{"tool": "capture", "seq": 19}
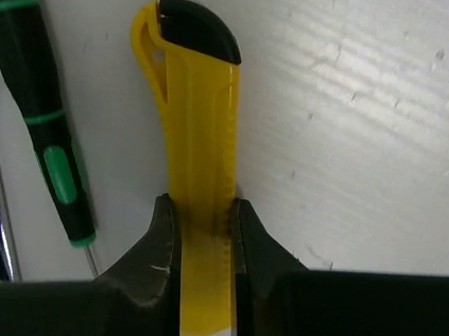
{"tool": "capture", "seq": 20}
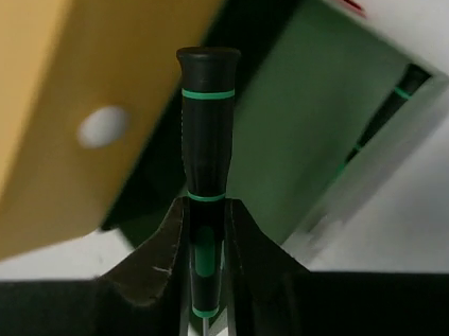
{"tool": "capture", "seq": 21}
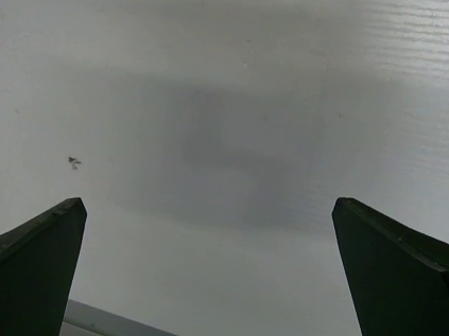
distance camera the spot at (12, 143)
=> 28.9 cm
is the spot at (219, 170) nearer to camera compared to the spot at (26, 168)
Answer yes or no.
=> Yes
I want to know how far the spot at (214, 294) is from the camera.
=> 27.8 cm
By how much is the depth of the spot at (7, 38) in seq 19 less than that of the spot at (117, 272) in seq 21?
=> 17.1 cm
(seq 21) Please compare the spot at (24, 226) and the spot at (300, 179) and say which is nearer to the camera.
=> The spot at (24, 226)
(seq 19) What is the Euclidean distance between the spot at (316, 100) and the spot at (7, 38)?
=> 10.1 cm
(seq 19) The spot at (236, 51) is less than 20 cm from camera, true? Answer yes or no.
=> Yes
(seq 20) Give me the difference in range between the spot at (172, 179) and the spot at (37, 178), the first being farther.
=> 10.8 cm
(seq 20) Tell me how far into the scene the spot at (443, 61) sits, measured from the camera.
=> 26.4 cm
